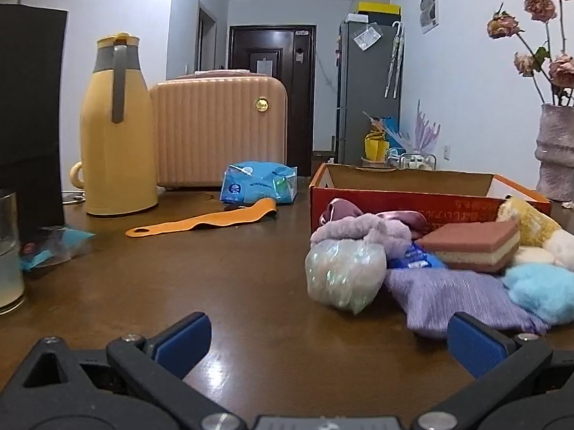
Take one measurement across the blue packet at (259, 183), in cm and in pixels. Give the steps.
Physical span ≈ 13.5 cm
Endpoints: (222, 183), (297, 183)
Span in pixels = 297 - 222 = 75 px
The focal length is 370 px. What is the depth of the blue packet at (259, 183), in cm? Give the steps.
Distance = focal length · physical span / span in pixels = 370 · 13.5 / 75 = 66.6 cm
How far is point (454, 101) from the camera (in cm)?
200.6
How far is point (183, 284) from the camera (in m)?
0.342
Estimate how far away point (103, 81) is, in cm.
48.7
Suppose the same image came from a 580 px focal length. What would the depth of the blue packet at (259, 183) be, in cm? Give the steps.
Distance = focal length · physical span / span in pixels = 580 · 13.5 / 75 = 104.4 cm
